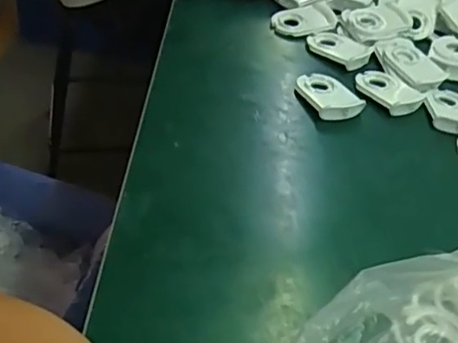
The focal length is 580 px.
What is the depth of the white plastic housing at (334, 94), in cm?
66.2
